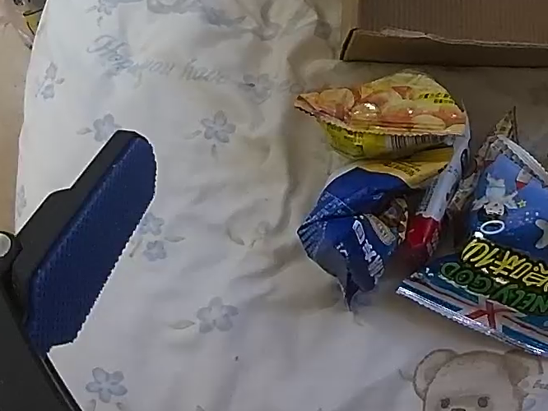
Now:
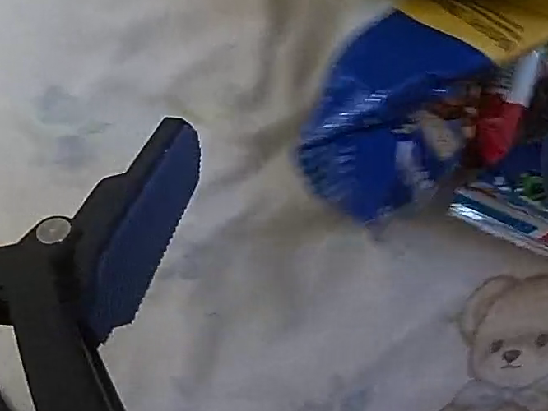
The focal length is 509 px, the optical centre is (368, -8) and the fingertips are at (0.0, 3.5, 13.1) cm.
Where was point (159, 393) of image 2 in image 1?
out of view
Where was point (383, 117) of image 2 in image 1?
[346, 211]
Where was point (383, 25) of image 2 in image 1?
[349, 173]
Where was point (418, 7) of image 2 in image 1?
[368, 165]
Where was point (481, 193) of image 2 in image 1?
[419, 283]
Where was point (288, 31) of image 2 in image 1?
[299, 192]
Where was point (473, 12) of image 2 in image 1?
[397, 164]
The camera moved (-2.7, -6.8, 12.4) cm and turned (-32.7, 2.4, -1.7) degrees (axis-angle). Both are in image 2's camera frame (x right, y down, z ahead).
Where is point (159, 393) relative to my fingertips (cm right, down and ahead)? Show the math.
Match in image 1: out of view, so can't triangulate
Depth ≈ 13.8 cm
Right of the camera ≈ -8.1 cm
Down from the camera ≈ 15.6 cm
Offset = (right, down, depth) - fingertips = (-8.1, 15.6, 13.8) - (0.0, 3.5, 13.1) = (-8.1, 12.1, 0.7) cm
Between the fingers? no
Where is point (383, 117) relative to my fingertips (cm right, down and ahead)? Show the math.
Match in image 1: (346, 211)
Lens distortion: too large to triangulate
Depth ≈ 13.0 cm
Right of the camera = (x - centre x) × depth / focal length = (383 - 368) × 13.0 / 509 = 0.4 cm
Down from the camera = (y - centre y) × depth / focal length = (117 - (-8)) × 13.0 / 509 = 3.2 cm
Offset = (right, down, depth) - fingertips = (0.4, 3.2, 13.0) - (0.0, 3.5, 13.1) = (0.4, -0.3, -0.1) cm
Between the fingers? yes
